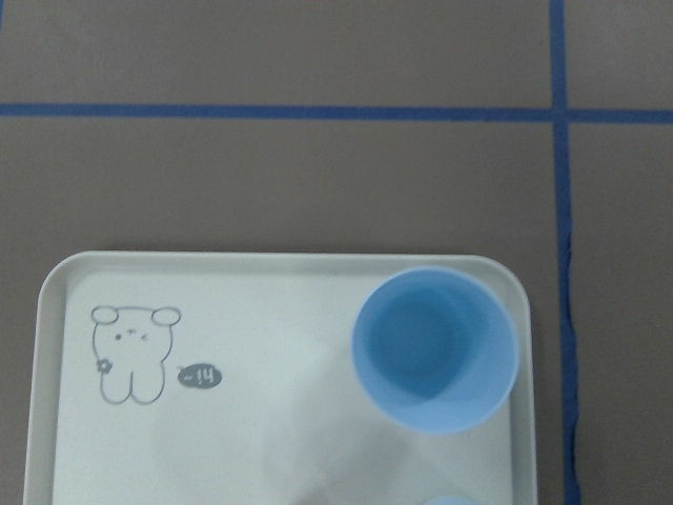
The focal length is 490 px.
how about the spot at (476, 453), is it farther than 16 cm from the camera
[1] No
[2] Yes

[2]

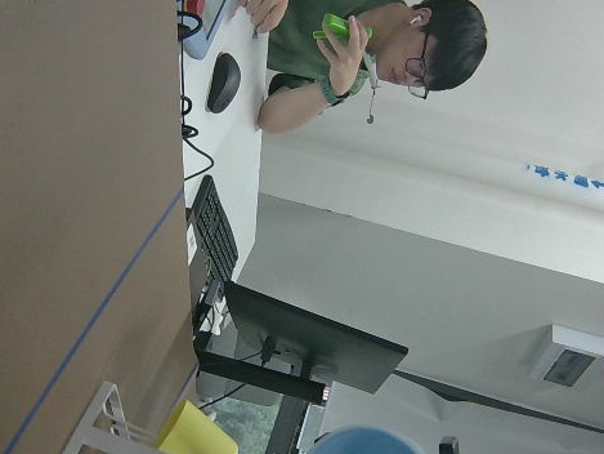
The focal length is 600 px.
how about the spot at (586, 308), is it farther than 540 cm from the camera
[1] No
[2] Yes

[1]

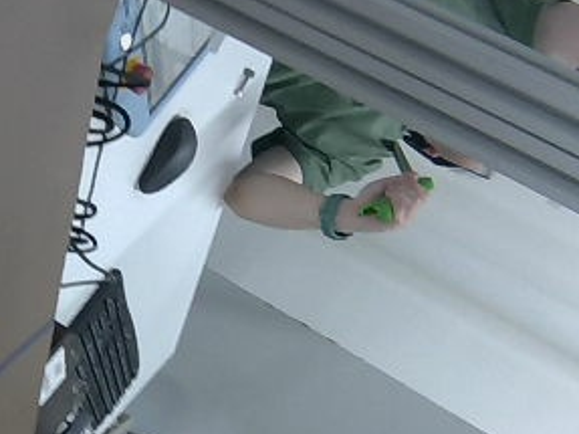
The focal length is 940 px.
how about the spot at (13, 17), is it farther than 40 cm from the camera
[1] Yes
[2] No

[1]

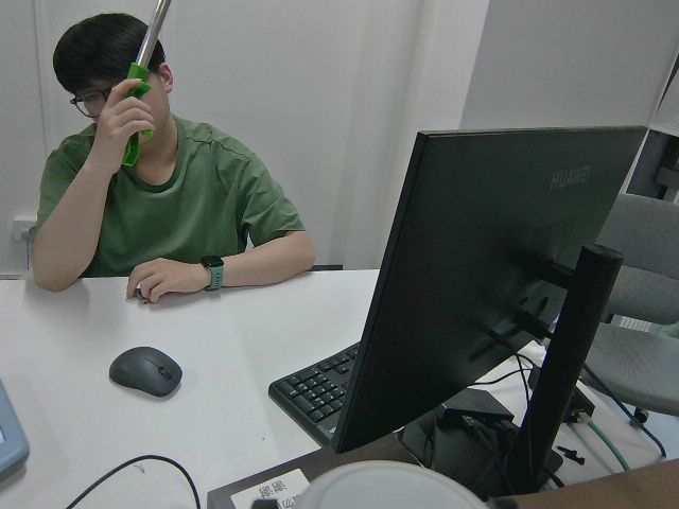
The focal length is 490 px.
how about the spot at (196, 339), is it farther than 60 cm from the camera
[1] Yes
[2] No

[1]

